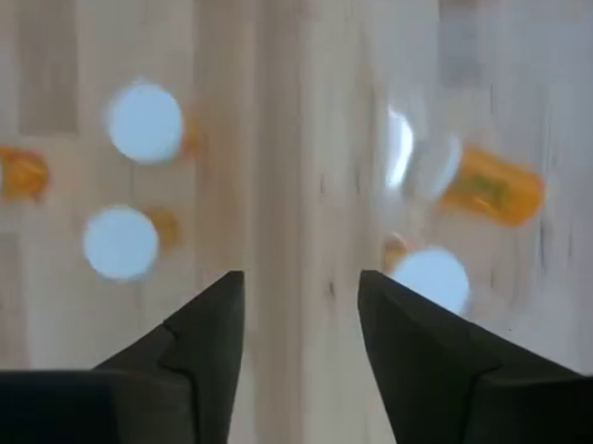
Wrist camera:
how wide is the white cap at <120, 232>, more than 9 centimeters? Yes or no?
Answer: No
